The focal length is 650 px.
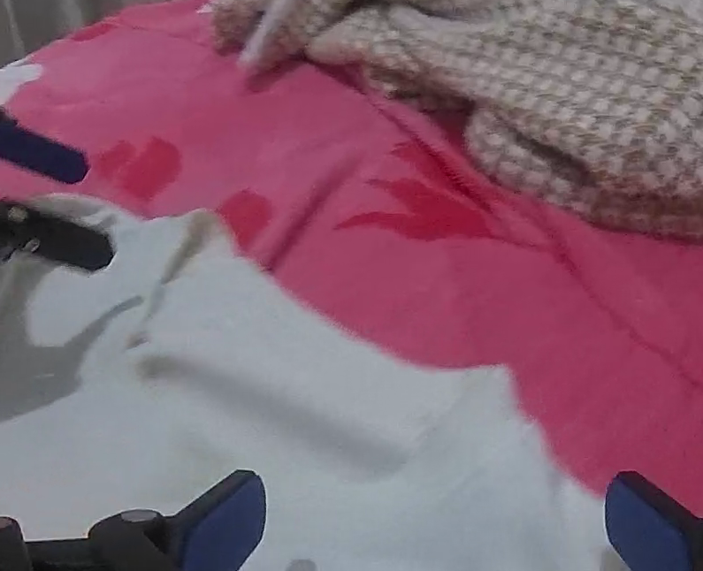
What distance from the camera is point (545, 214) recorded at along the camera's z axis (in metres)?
0.30

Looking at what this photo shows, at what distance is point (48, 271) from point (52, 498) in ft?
0.43

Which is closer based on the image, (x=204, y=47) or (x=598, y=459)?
(x=598, y=459)

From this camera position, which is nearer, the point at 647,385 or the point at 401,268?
the point at 647,385

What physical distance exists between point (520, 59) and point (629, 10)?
65 millimetres

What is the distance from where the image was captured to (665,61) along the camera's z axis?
0.882 feet

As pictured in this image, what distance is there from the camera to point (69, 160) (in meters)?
0.29

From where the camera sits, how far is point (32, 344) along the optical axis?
0.867ft

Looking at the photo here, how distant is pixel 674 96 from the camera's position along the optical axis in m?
0.26

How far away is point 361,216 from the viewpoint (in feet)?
1.05

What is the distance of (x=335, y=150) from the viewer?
37.4cm

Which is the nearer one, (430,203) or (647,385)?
(647,385)

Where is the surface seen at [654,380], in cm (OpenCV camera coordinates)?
(11.2, 3.5, 22.5)

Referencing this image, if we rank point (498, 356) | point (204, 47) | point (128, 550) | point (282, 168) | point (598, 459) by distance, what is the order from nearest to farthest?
point (128, 550), point (598, 459), point (498, 356), point (282, 168), point (204, 47)

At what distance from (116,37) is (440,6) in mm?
339

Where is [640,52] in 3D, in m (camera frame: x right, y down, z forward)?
(0.134, -0.113, 0.279)

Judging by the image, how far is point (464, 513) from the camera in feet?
0.58

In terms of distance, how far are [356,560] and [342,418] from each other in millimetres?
50

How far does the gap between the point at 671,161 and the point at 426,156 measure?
14.0 cm

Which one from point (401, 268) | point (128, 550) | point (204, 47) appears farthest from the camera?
point (204, 47)

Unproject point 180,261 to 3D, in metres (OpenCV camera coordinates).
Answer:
(-0.077, -0.011, 0.291)

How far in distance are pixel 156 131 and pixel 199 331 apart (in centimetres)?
21.4

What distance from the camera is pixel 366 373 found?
23.0 cm
